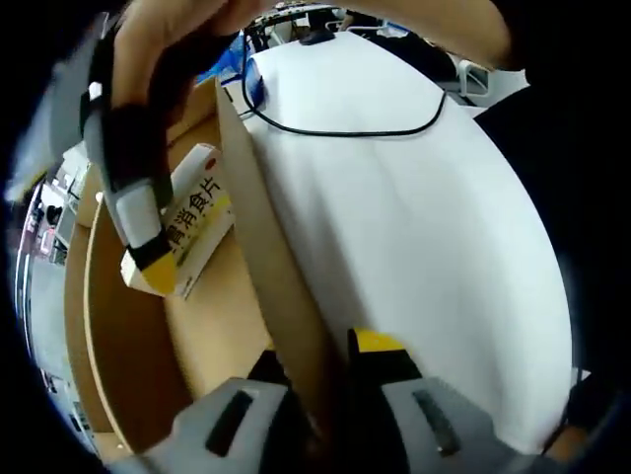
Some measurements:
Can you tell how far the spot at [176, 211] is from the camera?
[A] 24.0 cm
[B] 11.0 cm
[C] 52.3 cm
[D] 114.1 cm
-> [B]
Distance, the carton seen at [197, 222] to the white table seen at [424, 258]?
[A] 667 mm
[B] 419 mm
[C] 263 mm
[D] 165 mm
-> [D]
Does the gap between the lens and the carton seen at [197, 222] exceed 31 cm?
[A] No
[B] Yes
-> [A]
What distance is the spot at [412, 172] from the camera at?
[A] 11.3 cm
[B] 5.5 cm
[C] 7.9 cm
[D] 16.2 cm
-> [D]
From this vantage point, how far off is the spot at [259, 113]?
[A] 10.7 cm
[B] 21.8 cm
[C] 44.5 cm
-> [B]
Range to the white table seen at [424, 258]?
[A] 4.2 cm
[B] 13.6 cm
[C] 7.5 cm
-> [B]
